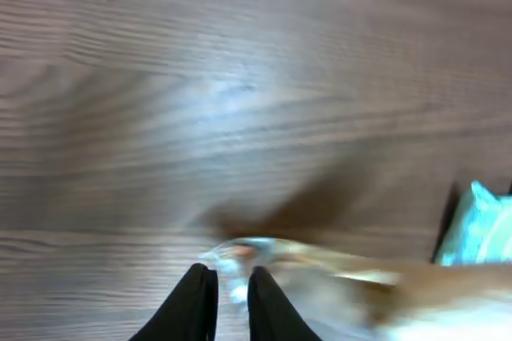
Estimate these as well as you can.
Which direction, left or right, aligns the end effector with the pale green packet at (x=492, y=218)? Right.
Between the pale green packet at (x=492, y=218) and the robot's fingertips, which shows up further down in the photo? The robot's fingertips.
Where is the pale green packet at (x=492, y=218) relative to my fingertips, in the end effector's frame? 246 millimeters to the right, 93 millimeters down, 166 millimeters forward.
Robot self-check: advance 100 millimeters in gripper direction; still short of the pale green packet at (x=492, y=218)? Yes.
